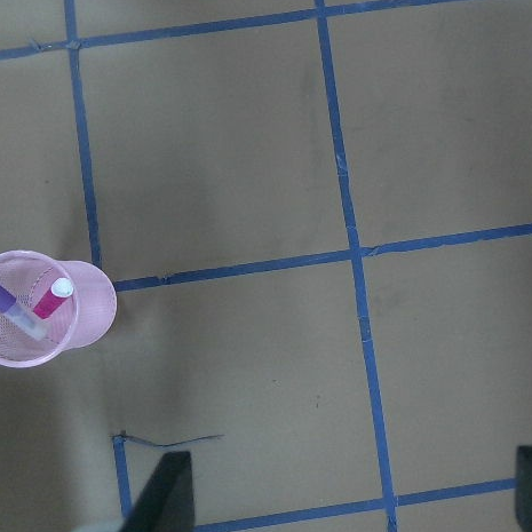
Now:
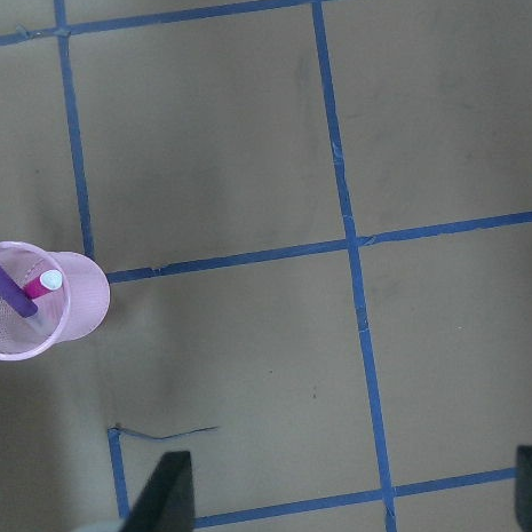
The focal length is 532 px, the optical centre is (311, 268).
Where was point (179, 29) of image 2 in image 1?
[187, 43]
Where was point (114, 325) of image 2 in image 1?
[121, 333]
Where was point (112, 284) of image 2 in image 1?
[119, 292]
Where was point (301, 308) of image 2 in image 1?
[305, 317]
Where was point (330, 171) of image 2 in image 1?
[334, 182]
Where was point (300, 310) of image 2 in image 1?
[303, 320]
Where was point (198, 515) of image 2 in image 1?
[200, 522]
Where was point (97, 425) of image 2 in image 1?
[102, 431]
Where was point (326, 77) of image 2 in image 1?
[331, 90]
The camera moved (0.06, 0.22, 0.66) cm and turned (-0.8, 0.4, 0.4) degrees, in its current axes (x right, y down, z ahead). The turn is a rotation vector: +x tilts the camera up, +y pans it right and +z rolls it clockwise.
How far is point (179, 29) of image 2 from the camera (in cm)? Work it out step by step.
Same point in image 1: (187, 43)
Lens distortion: small
Corrected for the turn = (187, 43) rotated by (0.8, -0.4, -0.4) degrees = (181, 35)
Disparity in y = 35 - 29 = 6 px, too small to triangulate
Depth by eye ≈ 50.9 cm
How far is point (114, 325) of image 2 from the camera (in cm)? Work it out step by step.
Same point in image 1: (121, 333)
Lens distortion: small
Corrected for the turn = (121, 333) rotated by (0.8, -0.4, -0.4) degrees = (118, 327)
Disparity in x = 118 - 114 = 4 px, too small to triangulate
Depth by eye ≈ 50.1 cm
